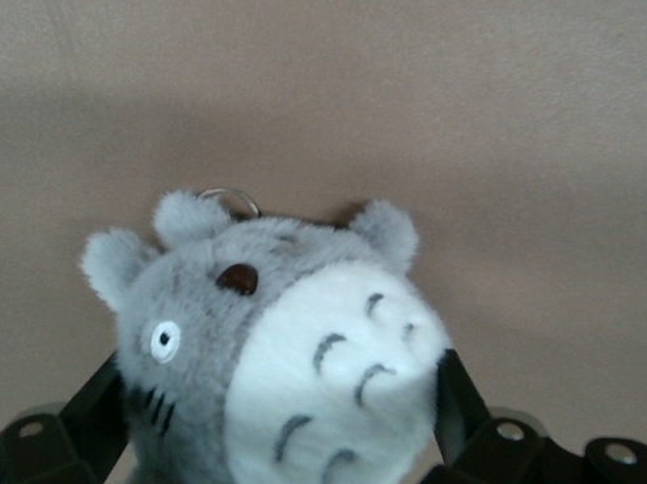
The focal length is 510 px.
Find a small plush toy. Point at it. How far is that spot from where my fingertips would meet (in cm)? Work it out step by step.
Where the fingertips would meet: at (286, 379), depth ≈ 16.4 cm
Small plush toy: at (280, 345), depth ≈ 11.4 cm
Forward = object depth − fingertip depth = 11.4 − 16.4 = -5.0 cm
Right of the fingertips ≈ 0.2 cm
Down from the fingertips ≈ -2.7 cm
Distance = √(forward² + right² + down²) = √((-5.0)² + 0.2² + (-2.7)²) = 5.7 cm
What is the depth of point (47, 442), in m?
0.104
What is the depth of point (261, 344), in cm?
11.2
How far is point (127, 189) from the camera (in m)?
0.166
